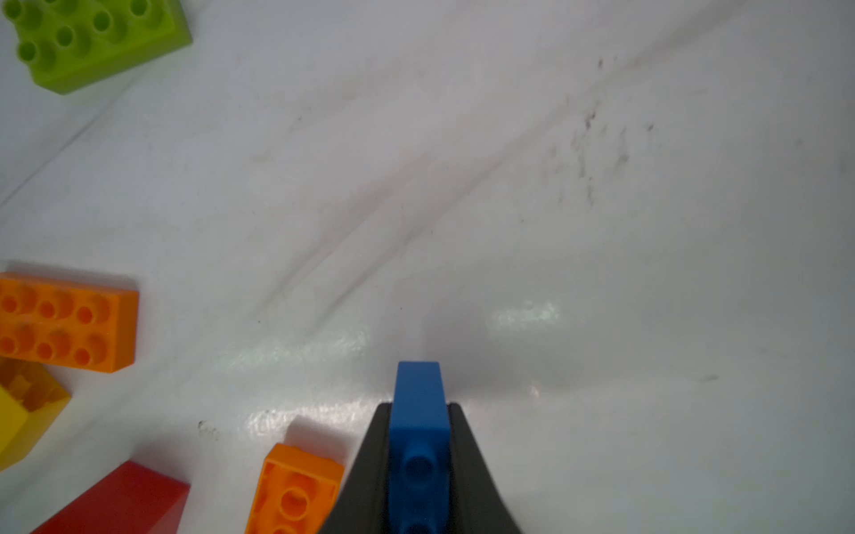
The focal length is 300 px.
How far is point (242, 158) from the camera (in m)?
0.129
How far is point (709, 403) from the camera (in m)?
0.129
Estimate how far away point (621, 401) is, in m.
0.130
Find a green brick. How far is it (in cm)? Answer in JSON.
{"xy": [84, 39], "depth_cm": 11.9}
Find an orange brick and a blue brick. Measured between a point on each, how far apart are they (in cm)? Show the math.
Orange brick: pixel (67, 323), depth ≈ 12.3 cm
Blue brick: pixel (420, 427), depth ≈ 7.6 cm
Gap in the image plane ≈ 14.6 cm
Depth gap = 12.3 - 7.6 = 4.7 cm
Distance = sqrt(gap in the image plane^2 + depth gap^2) = sqrt(14.6^2 + 4.7^2) = 15.3 cm
